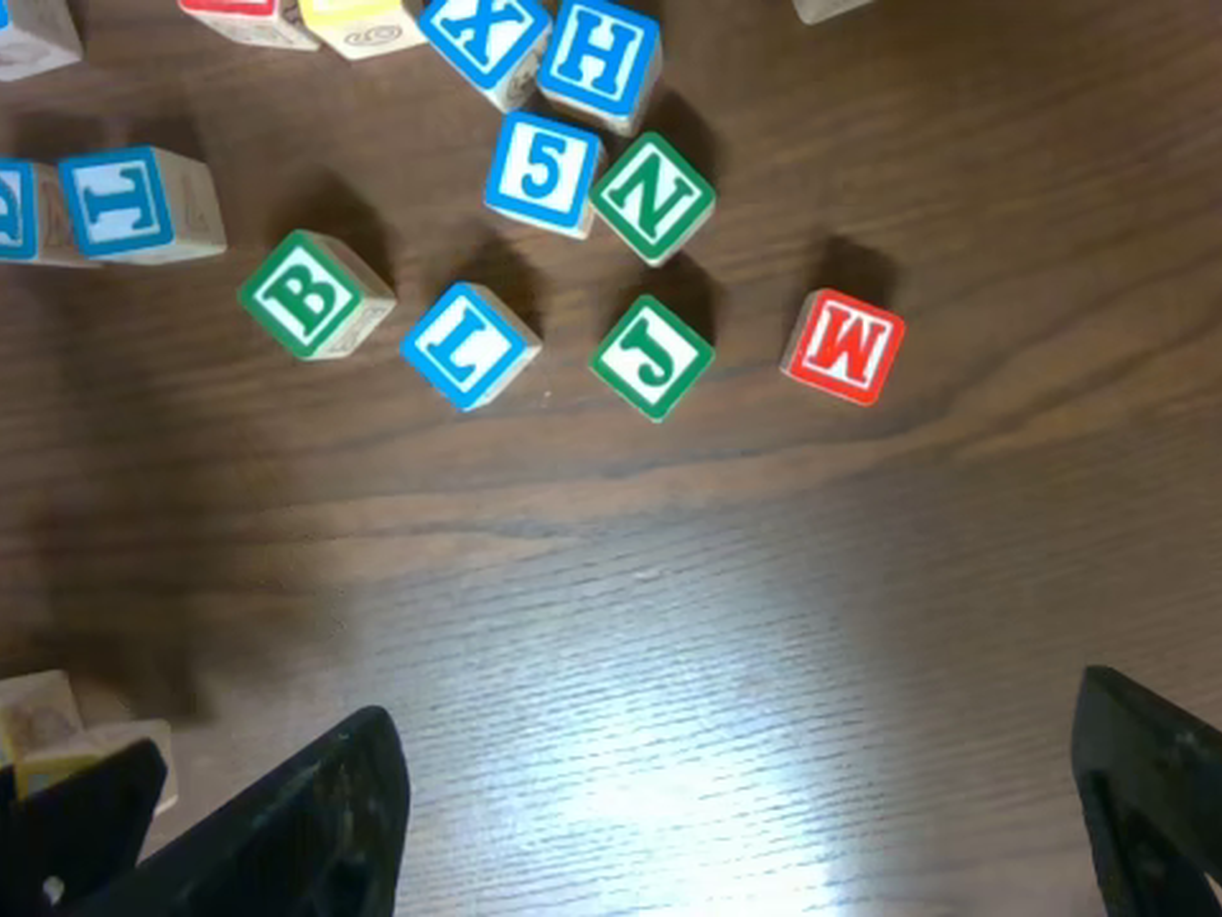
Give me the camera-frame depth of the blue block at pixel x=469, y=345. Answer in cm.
The blue block at pixel x=469, y=345 sits about 26.2 cm away.

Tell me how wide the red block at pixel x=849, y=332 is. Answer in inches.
Close to 1.3 in.

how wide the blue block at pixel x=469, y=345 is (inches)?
I'd say 1.3 in.

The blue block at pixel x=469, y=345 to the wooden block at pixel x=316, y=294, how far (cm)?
About 5.0 cm apart.

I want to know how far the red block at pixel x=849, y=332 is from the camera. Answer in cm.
Around 26.3 cm.

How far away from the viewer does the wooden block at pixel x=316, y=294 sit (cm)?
It's about 25.9 cm away.

